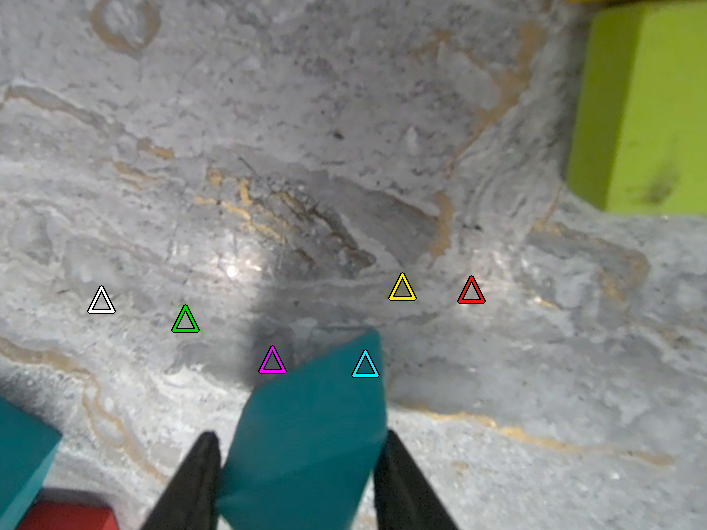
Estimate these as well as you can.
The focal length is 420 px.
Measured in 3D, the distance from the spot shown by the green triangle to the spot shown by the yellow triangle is 5.5 centimetres.
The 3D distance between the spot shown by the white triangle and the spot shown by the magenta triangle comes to 4.7 centimetres.
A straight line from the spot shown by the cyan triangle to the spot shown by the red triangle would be 2.9 centimetres long.
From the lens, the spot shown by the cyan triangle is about 9.7 centimetres away.
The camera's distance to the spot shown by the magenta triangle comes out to 11.0 centimetres.
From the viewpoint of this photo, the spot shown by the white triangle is 10.2 centimetres away.
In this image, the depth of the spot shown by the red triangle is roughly 10.0 centimetres.
